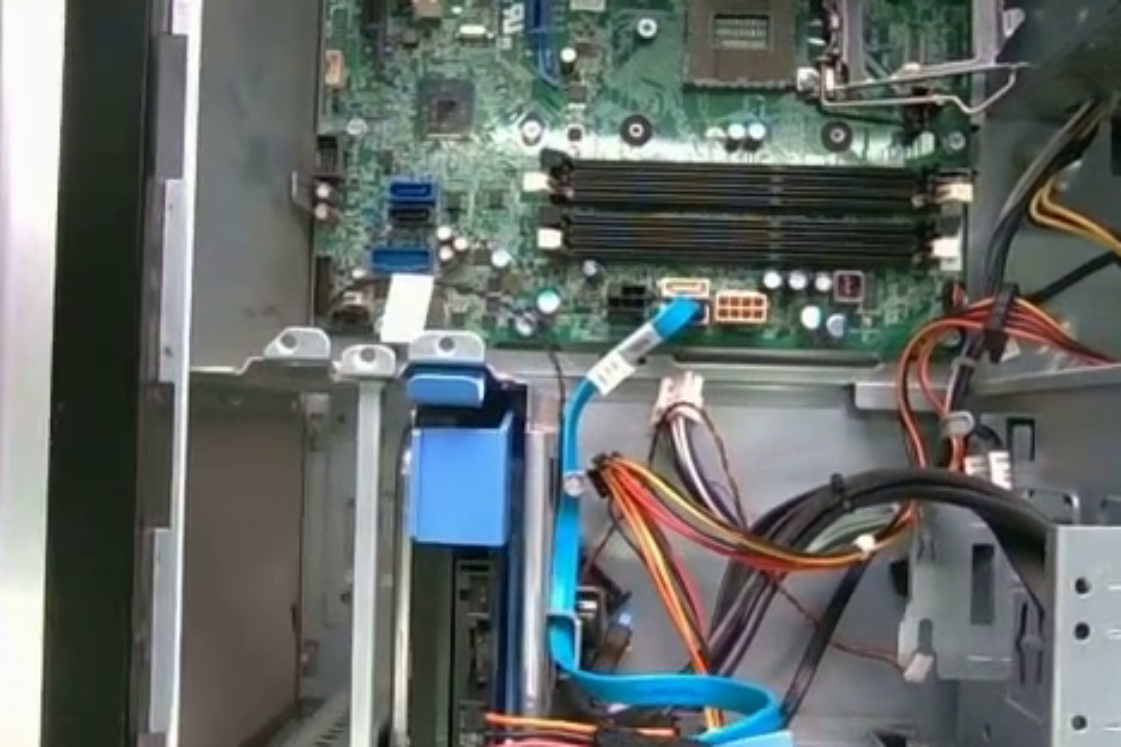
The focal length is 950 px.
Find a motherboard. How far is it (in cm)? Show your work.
Location: (645, 65)
Edges: (323, 73), (981, 95)
Apparent span = sqrt((981 - 323)^2 + (95 - 73)^2) = 658 px
Real span ≈ 24.3 cm
Depth = focal length * real span / apparent span = 950 * 24.3 / 658 = 35.1 cm
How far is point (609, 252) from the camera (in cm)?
35.0
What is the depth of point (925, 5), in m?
0.353
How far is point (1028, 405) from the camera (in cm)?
29.8
